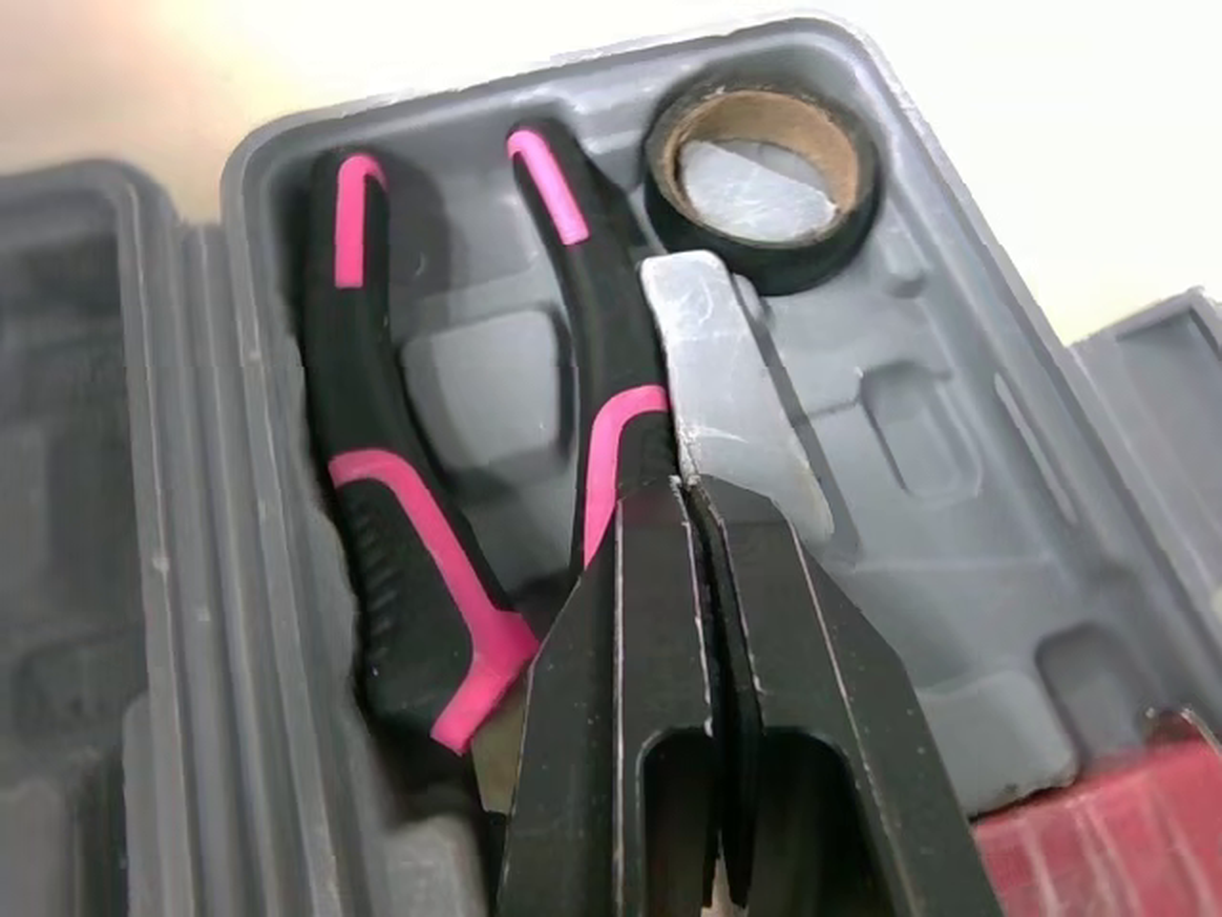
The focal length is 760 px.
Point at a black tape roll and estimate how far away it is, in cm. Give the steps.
Position in the image: (764, 182)
Endpoints: (652, 129), (868, 231)
Size in the image = sqrt((868 - 652)^2 + (231 - 129)^2) = 239 px
Physical size: about 4.1 cm
Depth = focal length * physical size / size in the image = 760 * 4.1 / 239 = 13.0 cm
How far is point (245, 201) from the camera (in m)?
0.119
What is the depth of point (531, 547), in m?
0.111
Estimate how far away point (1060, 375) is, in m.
0.110
